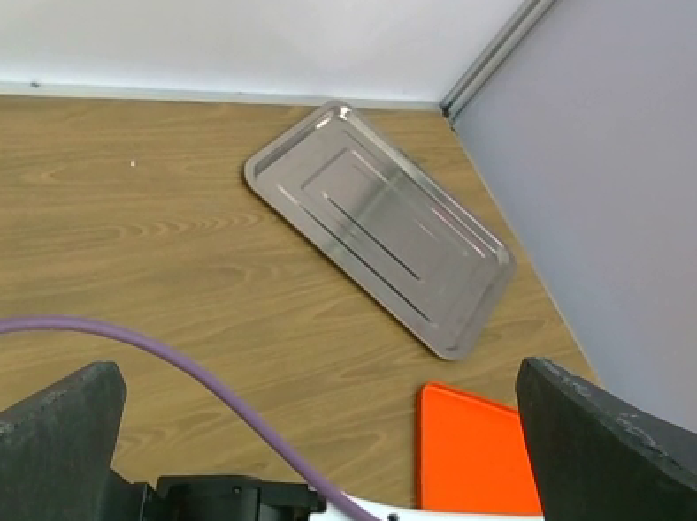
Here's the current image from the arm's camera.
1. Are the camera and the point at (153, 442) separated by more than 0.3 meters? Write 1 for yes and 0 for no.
1
